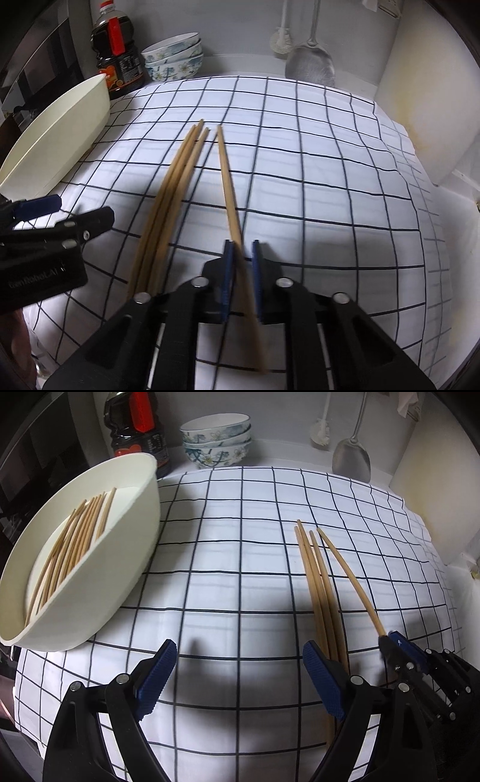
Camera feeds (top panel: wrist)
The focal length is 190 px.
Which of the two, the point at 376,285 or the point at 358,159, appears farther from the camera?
the point at 358,159

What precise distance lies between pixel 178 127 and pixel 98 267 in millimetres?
185

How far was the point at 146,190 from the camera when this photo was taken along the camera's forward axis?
0.521 feet

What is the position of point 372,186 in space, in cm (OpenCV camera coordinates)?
(14.0, -1.9, 16.1)

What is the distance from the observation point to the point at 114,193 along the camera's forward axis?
157 millimetres

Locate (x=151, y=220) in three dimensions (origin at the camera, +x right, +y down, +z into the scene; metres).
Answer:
(-0.074, 0.013, 0.140)

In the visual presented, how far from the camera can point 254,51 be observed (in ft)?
0.984

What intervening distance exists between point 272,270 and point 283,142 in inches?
5.88

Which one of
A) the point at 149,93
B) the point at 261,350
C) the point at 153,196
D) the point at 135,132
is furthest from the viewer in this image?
the point at 149,93

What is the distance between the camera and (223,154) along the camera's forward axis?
0.179m

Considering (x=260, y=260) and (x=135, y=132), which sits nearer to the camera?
(x=260, y=260)

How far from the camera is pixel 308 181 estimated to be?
16.5 centimetres

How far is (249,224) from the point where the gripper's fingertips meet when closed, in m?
0.025

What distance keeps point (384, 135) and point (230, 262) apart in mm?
300

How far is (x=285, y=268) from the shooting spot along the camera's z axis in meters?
0.124

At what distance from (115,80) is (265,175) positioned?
1.268 feet

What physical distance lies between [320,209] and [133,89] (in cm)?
43.5

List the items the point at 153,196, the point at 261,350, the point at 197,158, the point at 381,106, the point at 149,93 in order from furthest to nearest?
the point at 381,106
the point at 149,93
the point at 197,158
the point at 153,196
the point at 261,350

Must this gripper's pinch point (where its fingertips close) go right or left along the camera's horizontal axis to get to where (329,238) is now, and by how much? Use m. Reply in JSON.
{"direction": "right", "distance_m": 0.071}

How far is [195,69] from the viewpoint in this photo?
0.281 meters

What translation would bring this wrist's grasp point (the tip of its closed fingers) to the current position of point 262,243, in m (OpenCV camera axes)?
(0.015, -0.008, 0.005)

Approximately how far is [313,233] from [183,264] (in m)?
0.102

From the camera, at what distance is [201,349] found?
0.300 ft

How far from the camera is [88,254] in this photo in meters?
0.121

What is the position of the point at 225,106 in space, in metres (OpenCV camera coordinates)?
(-0.023, -0.137, 0.234)

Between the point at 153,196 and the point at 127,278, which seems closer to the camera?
the point at 127,278

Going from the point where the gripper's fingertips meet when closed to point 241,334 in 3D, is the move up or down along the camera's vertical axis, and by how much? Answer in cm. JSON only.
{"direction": "down", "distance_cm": 4.8}
